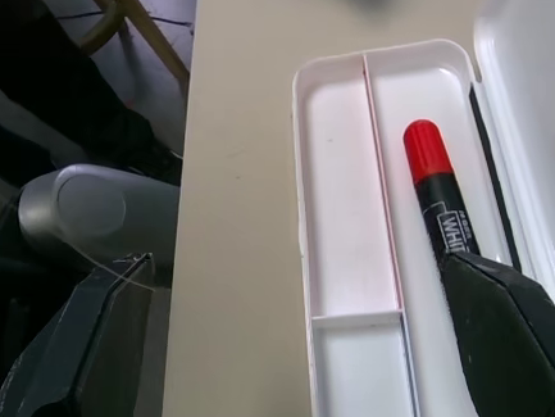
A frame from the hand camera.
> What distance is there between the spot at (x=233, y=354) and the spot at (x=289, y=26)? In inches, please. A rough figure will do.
8 inches
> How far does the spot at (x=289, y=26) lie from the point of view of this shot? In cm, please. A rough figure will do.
30 centimeters
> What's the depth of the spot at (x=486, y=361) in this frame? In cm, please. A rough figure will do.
10 centimeters
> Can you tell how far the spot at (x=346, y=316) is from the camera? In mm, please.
203 millimeters
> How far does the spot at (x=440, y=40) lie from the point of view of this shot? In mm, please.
263 millimeters
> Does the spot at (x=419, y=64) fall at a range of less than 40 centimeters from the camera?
Yes
